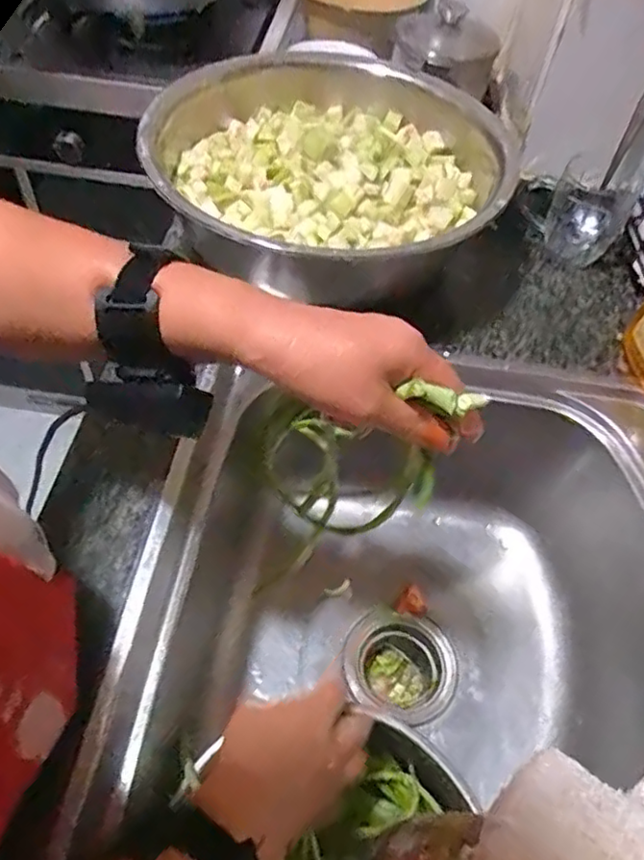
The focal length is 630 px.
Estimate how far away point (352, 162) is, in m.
0.57
